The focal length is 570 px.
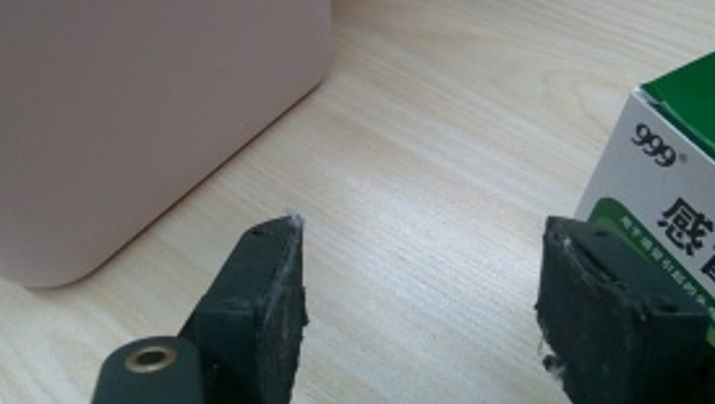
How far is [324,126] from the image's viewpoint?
0.721 ft

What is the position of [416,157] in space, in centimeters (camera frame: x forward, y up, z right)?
(20.9, 1.6, 2.2)

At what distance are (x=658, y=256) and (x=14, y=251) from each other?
16.7cm

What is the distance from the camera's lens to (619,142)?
13.1cm

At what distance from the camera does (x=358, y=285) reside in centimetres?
17.8

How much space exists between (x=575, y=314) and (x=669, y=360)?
18mm

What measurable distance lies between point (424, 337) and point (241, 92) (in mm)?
102

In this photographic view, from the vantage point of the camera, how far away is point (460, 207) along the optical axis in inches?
7.66

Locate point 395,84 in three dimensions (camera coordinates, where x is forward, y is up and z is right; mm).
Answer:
(233, 48, 16)

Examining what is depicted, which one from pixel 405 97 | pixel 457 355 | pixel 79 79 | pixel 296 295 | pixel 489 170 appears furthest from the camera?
pixel 405 97

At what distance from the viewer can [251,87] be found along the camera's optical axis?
0.652 feet

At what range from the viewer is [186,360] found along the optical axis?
0.07 m

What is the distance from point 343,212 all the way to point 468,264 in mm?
46

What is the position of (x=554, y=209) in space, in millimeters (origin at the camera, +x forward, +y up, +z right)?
(193, -3, 68)

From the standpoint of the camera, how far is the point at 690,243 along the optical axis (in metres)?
0.12

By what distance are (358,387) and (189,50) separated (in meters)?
0.11

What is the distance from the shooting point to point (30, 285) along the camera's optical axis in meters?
0.17

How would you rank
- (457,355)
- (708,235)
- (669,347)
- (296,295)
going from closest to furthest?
(669,347) < (296,295) < (708,235) < (457,355)

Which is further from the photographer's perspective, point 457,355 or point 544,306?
point 457,355

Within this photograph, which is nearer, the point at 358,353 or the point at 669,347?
the point at 669,347

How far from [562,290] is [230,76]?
0.13 metres

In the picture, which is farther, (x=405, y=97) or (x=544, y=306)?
(x=405, y=97)

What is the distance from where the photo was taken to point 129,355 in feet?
0.22
